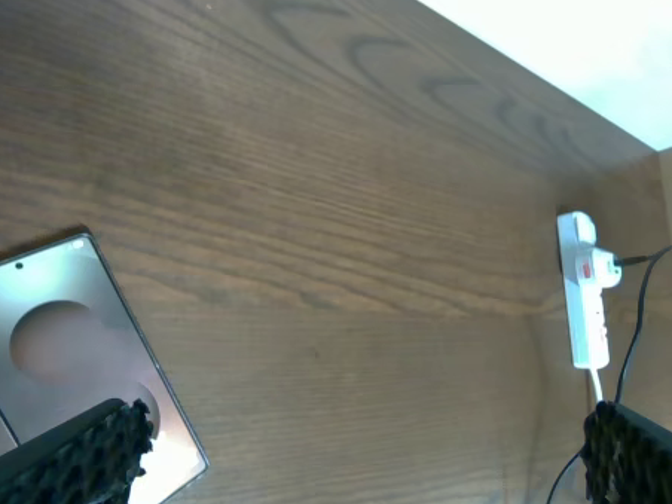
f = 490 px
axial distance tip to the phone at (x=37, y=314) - 146 millimeters.
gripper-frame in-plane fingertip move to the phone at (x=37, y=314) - 176 millimeters to the left, 68 millimeters down.
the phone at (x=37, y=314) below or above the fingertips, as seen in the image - Above.
